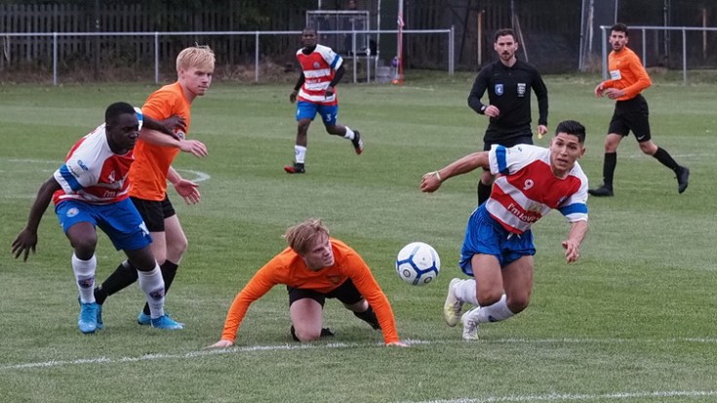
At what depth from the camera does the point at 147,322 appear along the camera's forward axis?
59.2ft

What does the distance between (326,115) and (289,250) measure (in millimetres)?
22946

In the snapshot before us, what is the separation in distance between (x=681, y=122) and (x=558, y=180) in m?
37.2

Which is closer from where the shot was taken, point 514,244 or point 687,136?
point 514,244

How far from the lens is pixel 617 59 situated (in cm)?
3381

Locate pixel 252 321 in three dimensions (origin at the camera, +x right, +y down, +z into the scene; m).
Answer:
(-0.74, 0.83, 18.41)

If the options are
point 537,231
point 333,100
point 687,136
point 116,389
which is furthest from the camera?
point 687,136

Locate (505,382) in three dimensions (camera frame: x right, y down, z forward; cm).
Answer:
(79, 97, 1425)

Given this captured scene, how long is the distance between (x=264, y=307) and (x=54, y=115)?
124 feet

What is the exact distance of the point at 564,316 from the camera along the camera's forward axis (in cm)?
1862

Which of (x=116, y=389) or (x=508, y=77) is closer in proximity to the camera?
(x=116, y=389)

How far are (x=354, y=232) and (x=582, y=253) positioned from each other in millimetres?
3011

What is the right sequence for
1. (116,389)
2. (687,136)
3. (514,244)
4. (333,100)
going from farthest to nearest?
(687,136), (333,100), (514,244), (116,389)

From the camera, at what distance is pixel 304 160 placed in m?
39.4

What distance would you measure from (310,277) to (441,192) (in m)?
16.6

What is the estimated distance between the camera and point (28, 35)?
75625 millimetres

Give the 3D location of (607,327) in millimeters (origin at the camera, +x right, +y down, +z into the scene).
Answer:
(1666, 843, 17812)

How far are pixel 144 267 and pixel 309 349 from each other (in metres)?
1.65

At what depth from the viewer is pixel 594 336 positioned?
17.2 meters

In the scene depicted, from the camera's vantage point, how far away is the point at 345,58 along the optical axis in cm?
7981

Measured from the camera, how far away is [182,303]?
19797 millimetres

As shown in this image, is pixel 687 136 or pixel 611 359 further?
pixel 687 136

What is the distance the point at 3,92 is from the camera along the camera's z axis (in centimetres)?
7262
